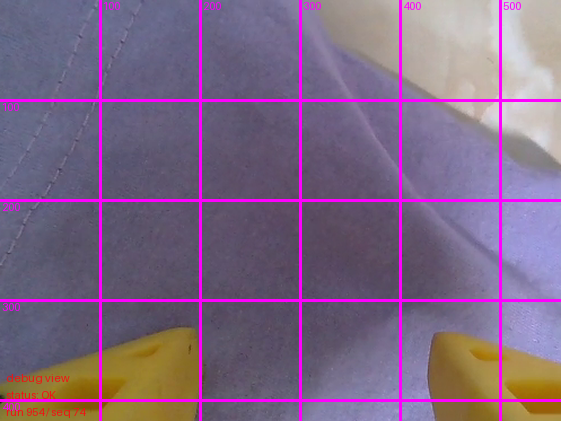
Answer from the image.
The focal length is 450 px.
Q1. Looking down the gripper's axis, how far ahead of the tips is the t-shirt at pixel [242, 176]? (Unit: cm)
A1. 2.5 centimeters

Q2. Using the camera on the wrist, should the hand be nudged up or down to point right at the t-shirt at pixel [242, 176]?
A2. up

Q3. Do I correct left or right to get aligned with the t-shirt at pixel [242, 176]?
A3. left

